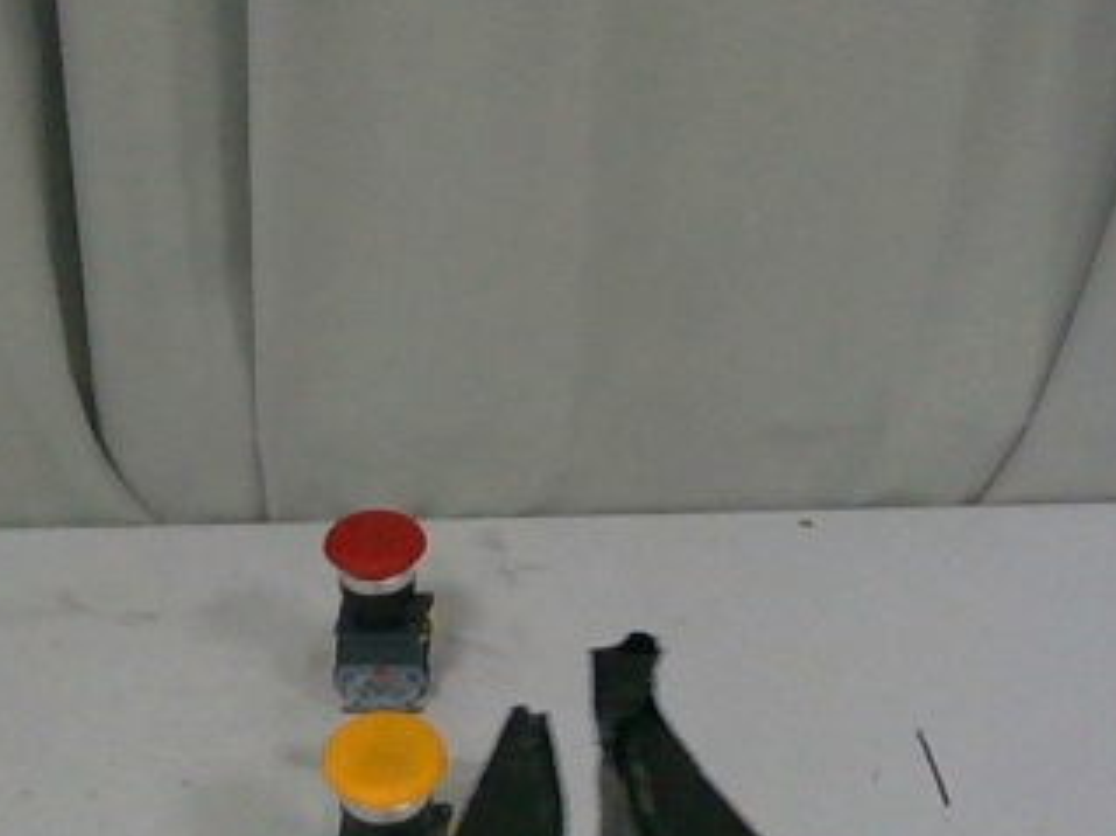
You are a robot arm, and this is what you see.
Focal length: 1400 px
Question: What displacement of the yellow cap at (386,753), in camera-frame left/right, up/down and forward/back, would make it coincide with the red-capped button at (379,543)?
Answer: left 0.4 cm, then up 5.5 cm, then forward 9.5 cm

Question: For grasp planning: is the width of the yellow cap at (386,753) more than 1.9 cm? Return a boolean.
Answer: true

